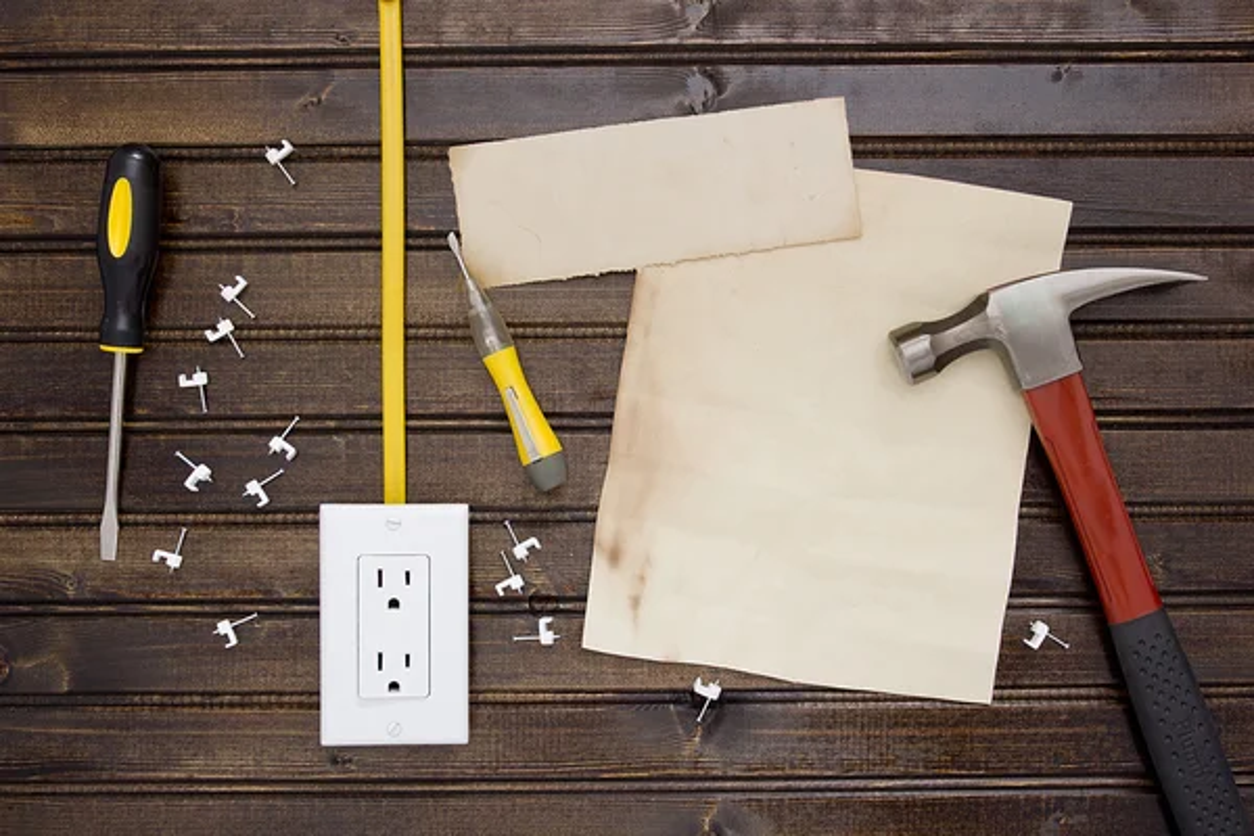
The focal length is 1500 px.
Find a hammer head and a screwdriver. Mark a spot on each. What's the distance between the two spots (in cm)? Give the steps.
Hammer head: at (1018, 322), depth ≈ 69.8 cm
Screwdriver: at (126, 287), depth ≈ 70.4 cm
Gap across the image ≈ 41.8 cm
Depth gap = 70.4 - 69.8 = 0.6 cm
Total distance = √(gap across the image² + depth gap²) = √(41.8² + 0.6²) = 41.8 cm
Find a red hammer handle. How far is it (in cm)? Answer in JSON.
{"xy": [1094, 498], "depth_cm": 70.6}
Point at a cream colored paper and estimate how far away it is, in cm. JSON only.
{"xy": [822, 456], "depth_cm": 71.8}
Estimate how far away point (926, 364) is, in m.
0.70
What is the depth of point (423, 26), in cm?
72.0
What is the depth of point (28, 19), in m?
0.72
